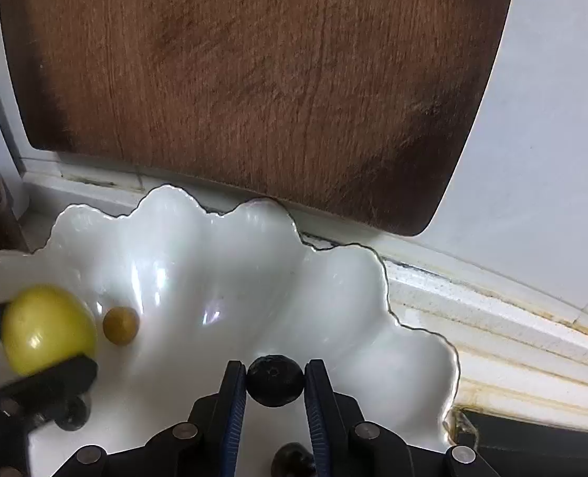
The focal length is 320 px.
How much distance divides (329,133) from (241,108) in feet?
0.122

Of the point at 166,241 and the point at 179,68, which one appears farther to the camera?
the point at 166,241

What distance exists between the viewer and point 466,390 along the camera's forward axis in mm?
180

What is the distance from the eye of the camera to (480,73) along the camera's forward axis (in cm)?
8.4

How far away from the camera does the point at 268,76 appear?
11.2cm

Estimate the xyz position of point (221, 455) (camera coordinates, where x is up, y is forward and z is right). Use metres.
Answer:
(-0.053, 0.066, -0.018)

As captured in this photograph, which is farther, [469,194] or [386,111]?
[469,194]

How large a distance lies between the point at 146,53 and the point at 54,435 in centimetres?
21.1

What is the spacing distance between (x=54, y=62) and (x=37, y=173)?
0.574ft

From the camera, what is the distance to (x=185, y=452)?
6.2 centimetres

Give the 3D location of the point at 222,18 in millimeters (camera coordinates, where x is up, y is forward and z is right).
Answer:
(84, 100, -25)

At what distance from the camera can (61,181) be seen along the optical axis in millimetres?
240

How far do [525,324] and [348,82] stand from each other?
0.190 meters

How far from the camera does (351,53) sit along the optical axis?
96 mm

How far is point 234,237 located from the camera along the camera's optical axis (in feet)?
0.608

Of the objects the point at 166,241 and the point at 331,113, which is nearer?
the point at 331,113

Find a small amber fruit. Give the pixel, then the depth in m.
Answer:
(121, 325), 0.170 m

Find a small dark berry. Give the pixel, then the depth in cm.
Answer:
(275,380), 11.2 cm

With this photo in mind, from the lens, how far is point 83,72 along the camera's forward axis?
0.128 meters
